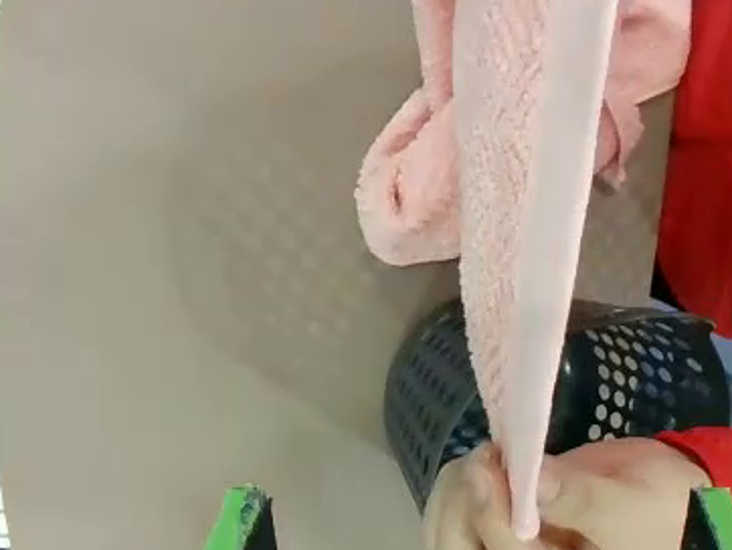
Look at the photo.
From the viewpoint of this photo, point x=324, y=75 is 564mm away.
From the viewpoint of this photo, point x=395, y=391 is 588mm away.
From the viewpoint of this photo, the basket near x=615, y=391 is 607mm away.
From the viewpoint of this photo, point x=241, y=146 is 558mm away.
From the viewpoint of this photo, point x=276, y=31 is 548mm away.
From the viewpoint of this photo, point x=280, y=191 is 572mm away.
